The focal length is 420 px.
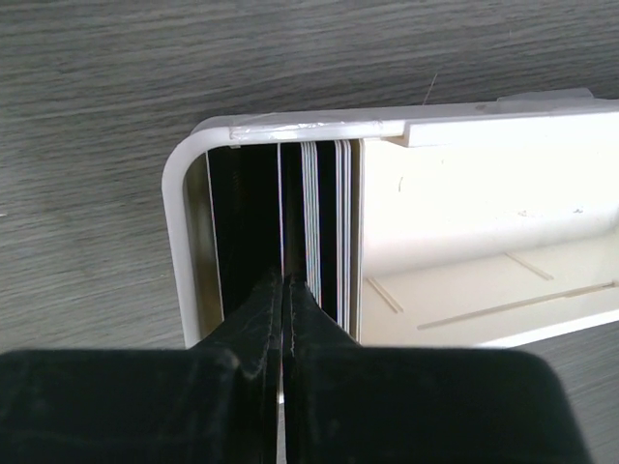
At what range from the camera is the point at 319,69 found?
171mm

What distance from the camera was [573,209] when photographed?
9.67 inches

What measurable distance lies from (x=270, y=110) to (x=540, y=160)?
0.147 m

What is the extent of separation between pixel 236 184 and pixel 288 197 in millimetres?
16

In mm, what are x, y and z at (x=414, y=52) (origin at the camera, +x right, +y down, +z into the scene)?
(45, -78, 183)

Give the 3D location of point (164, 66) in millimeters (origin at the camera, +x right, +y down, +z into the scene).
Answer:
(-53, -61, 151)

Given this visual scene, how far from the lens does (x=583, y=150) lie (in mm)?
231

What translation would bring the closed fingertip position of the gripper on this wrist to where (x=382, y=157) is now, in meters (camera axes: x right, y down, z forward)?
(0.042, -0.051, 0.042)

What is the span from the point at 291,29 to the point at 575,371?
1.068 feet

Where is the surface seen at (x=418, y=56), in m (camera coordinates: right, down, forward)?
(0.047, -0.077, 0.184)

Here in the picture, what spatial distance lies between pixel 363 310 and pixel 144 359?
0.166 m

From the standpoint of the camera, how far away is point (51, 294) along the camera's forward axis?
16.8cm

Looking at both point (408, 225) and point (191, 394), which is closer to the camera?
point (191, 394)

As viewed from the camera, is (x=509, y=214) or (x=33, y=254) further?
(x=509, y=214)

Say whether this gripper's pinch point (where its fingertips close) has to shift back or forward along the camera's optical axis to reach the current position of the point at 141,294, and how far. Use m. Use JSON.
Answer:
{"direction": "forward", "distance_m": 0.033}

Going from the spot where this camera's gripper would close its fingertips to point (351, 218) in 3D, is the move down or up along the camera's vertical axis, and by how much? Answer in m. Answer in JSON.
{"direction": "up", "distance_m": 0.022}

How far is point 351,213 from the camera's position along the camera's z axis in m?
0.134

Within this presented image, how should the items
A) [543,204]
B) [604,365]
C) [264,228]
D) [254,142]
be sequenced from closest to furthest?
[254,142] < [264,228] < [543,204] < [604,365]

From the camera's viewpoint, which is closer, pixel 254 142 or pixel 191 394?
pixel 191 394

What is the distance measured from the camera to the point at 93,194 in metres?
0.159

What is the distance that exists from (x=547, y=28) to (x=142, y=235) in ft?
0.686

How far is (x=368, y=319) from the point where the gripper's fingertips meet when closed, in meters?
0.056

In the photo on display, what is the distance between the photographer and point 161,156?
16.3 centimetres

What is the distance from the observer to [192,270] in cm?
12.1

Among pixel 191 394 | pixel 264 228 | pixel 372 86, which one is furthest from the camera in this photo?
pixel 372 86

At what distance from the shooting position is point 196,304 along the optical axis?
0.126m

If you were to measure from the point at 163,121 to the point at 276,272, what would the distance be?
75 millimetres
